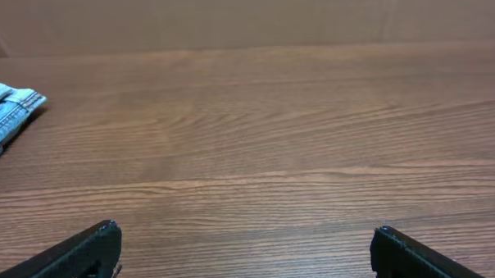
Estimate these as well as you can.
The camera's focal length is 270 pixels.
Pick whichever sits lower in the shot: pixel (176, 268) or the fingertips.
pixel (176, 268)
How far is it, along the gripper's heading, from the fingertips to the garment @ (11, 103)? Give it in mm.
279 mm
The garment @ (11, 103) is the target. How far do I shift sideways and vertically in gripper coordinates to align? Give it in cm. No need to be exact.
33 cm to the left, 4 cm down
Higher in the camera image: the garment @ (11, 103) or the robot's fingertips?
the garment @ (11, 103)
